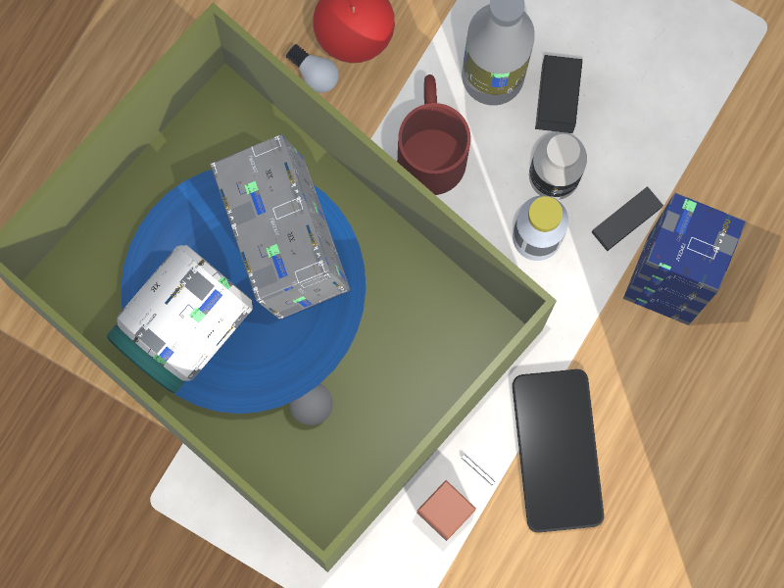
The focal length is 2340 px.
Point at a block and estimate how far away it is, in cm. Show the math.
Position in the image: (446, 510)
Edge pixels: (431, 525), (461, 494)
Apparent size = √((461 - 431)² + (525 - 494)²) = 43 px
Actual size ≈ 3.9 cm
Distance = focal length · actual size / apparent size = 2340 · 3.9 / 43 = 212.2 cm
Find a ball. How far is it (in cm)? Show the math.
Position in the image: (313, 406)
Edge pixels: (296, 418), (332, 396)
Apparent size = √((332 - 296)² + (418 - 396)²) = 42 px
Actual size ≈ 3.8 cm
Distance = focal length · actual size / apparent size = 2340 · 3.8 / 42 = 211.7 cm
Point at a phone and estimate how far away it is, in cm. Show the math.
Position in the image: (558, 451)
Edge pixels: (549, 371), (566, 529)
Apparent size = √((566 - 549)² + (529 - 371)²) = 159 px
Actual size ≈ 14.6 cm
Distance = focal length · actual size / apparent size = 2340 · 14.6 / 159 = 214.9 cm
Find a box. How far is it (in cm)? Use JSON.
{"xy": [684, 259], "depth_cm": 200.2}
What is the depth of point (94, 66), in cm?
222.4
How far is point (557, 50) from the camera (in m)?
2.23
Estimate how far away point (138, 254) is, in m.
2.18
